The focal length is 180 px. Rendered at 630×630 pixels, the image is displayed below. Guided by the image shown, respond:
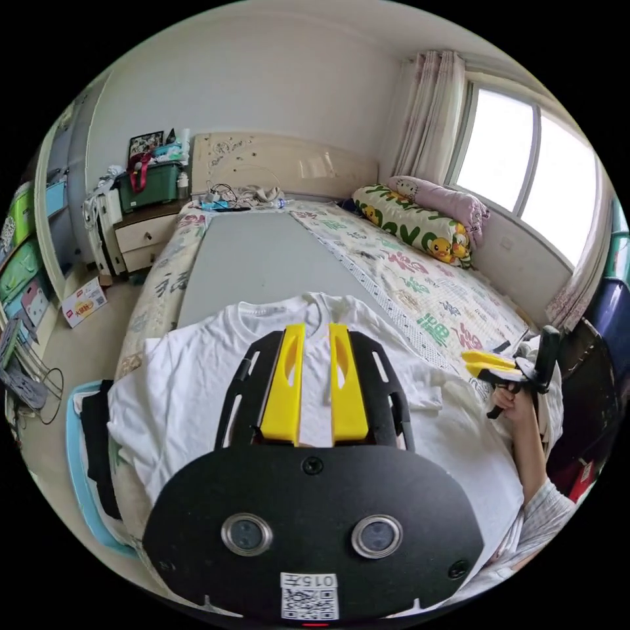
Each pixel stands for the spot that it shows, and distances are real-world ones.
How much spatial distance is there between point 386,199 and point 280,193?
1.177 meters

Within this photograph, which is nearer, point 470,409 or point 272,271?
point 470,409

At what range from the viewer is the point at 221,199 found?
1.403 metres

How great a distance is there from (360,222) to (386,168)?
1697 mm

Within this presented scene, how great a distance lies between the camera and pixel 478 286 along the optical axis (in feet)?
4.137

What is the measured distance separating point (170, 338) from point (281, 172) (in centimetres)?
257.0

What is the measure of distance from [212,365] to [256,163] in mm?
2556

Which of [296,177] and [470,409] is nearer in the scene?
[470,409]

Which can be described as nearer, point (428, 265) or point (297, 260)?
point (297, 260)

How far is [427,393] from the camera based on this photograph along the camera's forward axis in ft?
1.319

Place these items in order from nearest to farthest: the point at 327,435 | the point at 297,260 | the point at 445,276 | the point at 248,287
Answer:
the point at 327,435
the point at 248,287
the point at 297,260
the point at 445,276

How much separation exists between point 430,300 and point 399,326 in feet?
1.185

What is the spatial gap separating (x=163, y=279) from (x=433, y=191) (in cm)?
232.0

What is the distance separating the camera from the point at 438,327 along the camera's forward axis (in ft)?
2.158

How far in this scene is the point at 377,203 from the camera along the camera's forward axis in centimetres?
176.0

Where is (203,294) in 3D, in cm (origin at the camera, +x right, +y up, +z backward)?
(-37.1, 9.0, -53.0)

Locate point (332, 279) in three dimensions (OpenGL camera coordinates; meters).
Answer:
(0.058, 0.172, -0.730)

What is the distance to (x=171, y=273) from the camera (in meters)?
0.618

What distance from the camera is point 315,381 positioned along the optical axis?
1.274 feet

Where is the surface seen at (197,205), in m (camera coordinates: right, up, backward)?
(-1.191, 1.144, -1.370)

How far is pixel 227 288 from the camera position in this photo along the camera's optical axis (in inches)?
22.52

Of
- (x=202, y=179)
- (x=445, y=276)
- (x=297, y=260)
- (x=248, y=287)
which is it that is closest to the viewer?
(x=248, y=287)

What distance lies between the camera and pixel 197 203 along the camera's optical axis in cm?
138.7
